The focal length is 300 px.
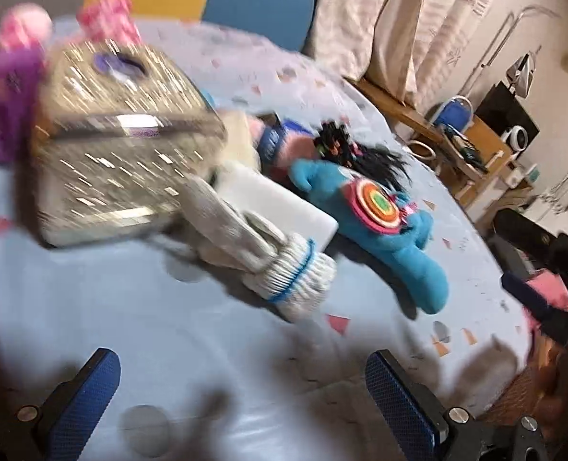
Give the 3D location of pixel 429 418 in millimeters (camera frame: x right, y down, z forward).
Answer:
(43, 50, 63)

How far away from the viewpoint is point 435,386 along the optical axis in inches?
9.25

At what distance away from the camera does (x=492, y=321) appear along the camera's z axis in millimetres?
378

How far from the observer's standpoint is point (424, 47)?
3.544 ft

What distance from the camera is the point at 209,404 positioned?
0.480ft

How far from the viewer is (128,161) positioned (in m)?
0.149

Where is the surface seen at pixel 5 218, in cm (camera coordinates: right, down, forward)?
(-21.1, -1.8, 15.2)

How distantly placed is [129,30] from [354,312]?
1.138 feet

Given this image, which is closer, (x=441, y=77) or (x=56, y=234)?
(x=56, y=234)

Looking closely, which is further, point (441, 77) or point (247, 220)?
point (441, 77)

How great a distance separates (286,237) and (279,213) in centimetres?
3.4

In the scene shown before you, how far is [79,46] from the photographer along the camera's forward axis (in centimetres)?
17.3

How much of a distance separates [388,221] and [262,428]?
19.7 centimetres

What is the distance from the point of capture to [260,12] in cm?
77.3

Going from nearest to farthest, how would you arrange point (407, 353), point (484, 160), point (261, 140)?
point (407, 353) < point (261, 140) < point (484, 160)

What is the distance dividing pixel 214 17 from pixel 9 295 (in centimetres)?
94.0

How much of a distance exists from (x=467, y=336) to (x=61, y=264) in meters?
0.438

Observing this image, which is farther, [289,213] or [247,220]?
[289,213]

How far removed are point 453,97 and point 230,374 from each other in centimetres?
208.0

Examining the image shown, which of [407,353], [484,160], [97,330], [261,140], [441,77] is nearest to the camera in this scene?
[97,330]

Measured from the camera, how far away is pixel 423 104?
139.1cm

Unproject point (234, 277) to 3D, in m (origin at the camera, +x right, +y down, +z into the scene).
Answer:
(-0.037, 0.035, 0.219)

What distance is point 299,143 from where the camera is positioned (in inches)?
12.60
